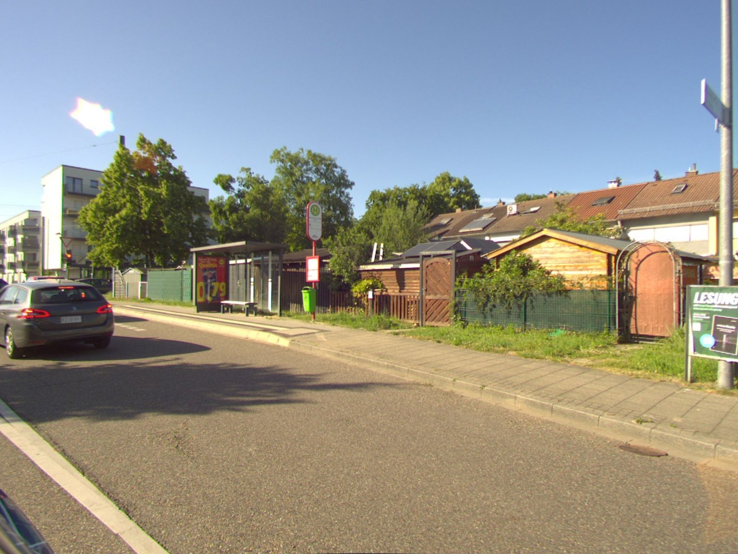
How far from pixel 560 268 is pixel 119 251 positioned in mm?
27668

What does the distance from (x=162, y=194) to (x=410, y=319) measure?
23264mm

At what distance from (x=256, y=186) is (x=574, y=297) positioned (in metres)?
33.5

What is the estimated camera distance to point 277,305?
1789cm

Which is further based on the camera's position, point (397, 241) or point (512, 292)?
point (397, 241)

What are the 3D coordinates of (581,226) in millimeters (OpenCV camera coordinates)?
(7035, -1630, 15314)

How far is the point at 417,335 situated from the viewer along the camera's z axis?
10.7m

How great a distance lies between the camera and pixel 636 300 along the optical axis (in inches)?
379

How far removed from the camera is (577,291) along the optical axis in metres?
10.2

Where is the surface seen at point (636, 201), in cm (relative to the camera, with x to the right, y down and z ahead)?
(1743, -480, 3016)

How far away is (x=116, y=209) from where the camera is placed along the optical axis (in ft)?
102

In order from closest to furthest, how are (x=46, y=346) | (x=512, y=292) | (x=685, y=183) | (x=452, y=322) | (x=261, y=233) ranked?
(x=46, y=346)
(x=512, y=292)
(x=452, y=322)
(x=685, y=183)
(x=261, y=233)

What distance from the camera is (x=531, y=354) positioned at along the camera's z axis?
25.7 ft

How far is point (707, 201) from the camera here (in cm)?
2575

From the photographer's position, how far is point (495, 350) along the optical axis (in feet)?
27.9

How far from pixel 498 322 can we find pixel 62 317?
9415 millimetres

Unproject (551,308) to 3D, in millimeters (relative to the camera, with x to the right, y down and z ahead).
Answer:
(4181, 691, 10566)

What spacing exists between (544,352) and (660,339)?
3.09 meters

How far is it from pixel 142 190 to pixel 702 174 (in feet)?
117

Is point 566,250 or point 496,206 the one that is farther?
point 496,206

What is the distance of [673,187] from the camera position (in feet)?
97.8

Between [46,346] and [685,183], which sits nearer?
[46,346]

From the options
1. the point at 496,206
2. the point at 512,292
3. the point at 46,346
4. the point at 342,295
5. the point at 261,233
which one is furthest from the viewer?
the point at 496,206
